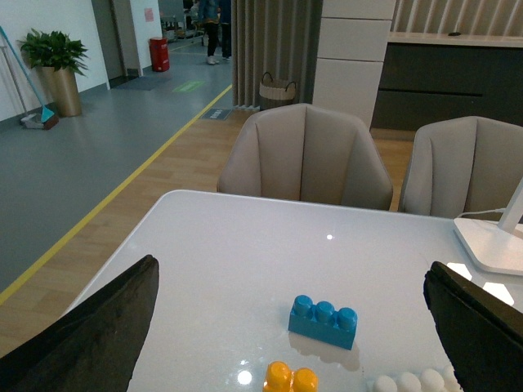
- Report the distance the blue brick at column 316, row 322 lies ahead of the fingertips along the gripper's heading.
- 230mm
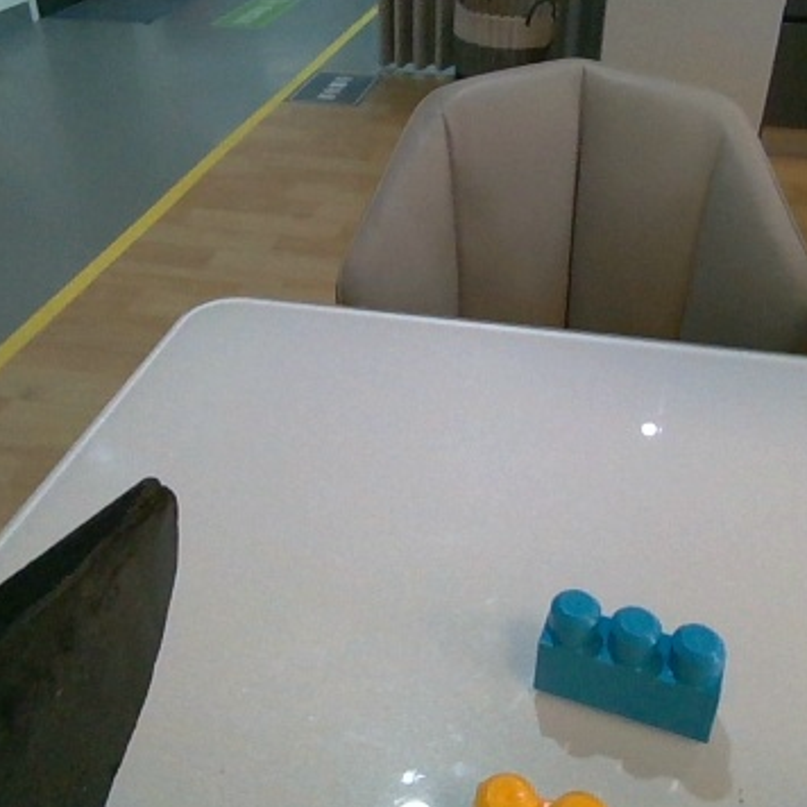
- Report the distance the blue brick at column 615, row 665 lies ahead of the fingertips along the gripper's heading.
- 231mm
